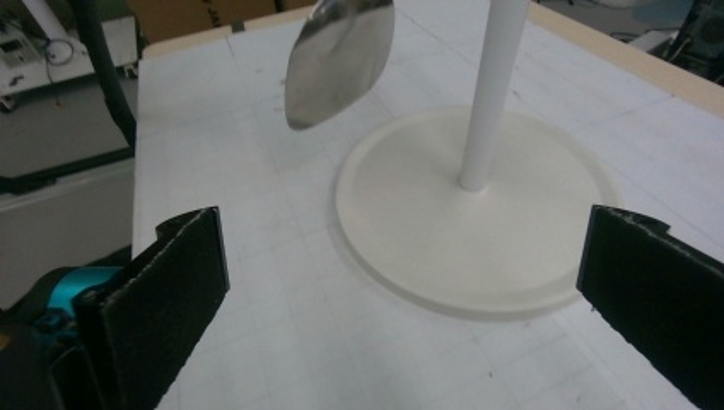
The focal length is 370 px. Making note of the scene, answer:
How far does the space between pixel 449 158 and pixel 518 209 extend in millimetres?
70

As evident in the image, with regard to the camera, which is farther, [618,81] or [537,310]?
[618,81]

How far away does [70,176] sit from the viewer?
4.476ft

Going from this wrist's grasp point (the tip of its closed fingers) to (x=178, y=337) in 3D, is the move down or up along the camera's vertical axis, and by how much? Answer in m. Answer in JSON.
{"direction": "down", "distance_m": 0.020}

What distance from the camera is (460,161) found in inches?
11.81

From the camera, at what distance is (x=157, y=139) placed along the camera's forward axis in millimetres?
376

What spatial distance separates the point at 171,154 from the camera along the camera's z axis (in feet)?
1.17

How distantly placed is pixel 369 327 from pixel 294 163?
16.8 centimetres

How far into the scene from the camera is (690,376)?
0.212 ft

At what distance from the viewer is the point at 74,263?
108.6cm

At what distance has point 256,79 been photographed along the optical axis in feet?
1.46

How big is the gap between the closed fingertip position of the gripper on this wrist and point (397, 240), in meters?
0.14

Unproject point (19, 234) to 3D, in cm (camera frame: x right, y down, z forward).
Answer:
(-110.4, 9.8, 119.0)

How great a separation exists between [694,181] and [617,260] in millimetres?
286

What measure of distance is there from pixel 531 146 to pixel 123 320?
1.022 ft

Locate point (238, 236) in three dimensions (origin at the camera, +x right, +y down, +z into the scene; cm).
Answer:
(-9.3, 2.4, 28.0)

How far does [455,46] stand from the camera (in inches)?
18.18

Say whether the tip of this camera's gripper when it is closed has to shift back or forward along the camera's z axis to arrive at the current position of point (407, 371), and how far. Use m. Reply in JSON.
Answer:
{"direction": "forward", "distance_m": 0.092}

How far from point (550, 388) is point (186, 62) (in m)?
0.53

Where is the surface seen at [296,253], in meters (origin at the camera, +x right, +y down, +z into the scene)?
(-0.047, 0.035, 0.265)

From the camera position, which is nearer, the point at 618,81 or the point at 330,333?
the point at 330,333

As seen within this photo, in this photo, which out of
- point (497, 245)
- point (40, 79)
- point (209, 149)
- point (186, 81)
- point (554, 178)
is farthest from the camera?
point (40, 79)

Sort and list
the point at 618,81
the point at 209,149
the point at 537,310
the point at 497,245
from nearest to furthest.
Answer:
the point at 537,310, the point at 497,245, the point at 209,149, the point at 618,81

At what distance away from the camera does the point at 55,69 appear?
1.83m

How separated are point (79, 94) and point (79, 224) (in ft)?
3.15

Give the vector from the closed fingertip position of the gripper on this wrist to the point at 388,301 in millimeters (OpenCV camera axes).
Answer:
(8, 55, 122)
